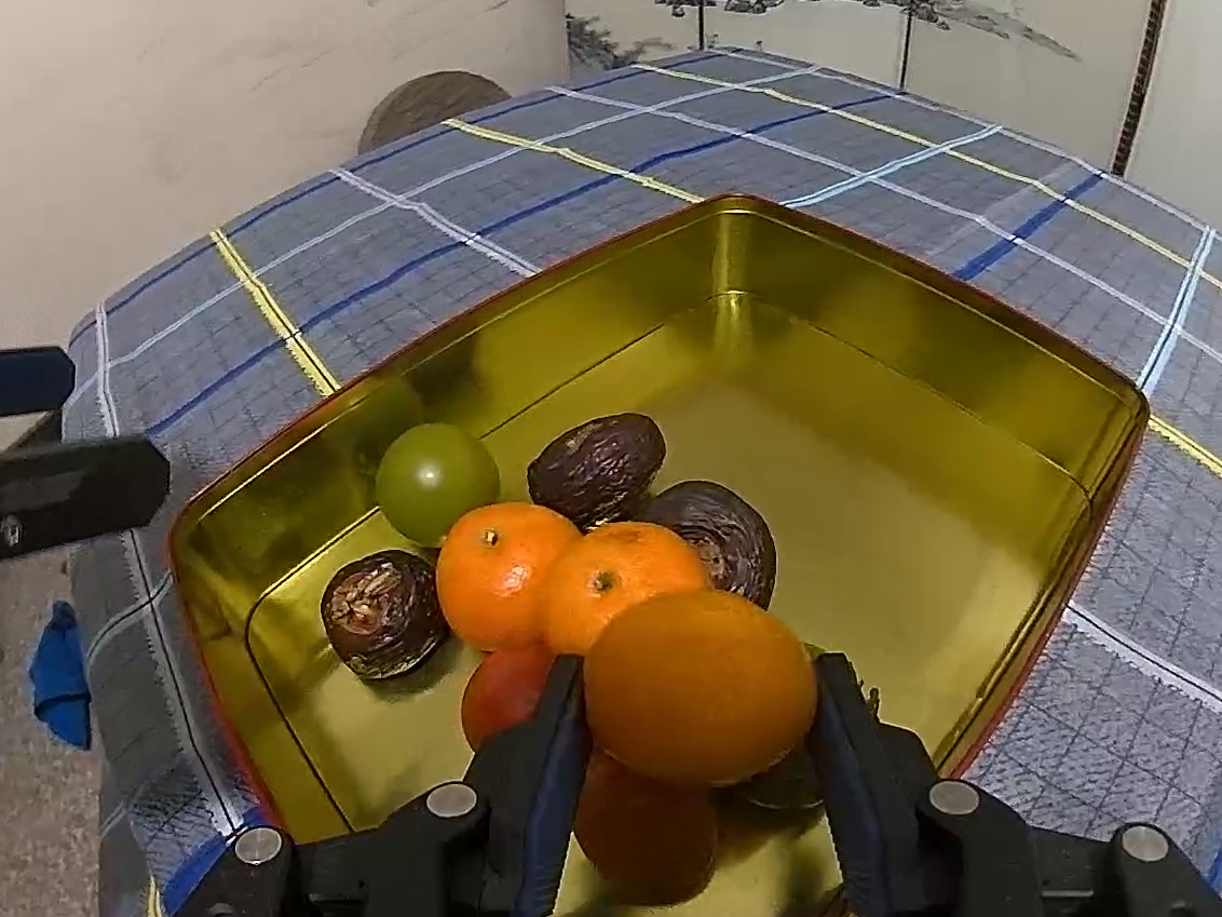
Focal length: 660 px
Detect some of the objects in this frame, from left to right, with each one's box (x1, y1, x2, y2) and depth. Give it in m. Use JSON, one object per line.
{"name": "dark brown dried fruit", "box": [321, 550, 449, 680], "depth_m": 0.154}
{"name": "brown round wooden stool", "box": [358, 70, 508, 153], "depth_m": 1.295}
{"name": "green round fruit", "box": [376, 423, 500, 547], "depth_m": 0.171}
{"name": "red round fruit", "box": [461, 644, 554, 751], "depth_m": 0.133}
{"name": "dark brown dried fruit", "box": [527, 413, 666, 530], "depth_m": 0.174}
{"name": "dark brown dried fruit", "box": [637, 481, 776, 608], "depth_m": 0.155}

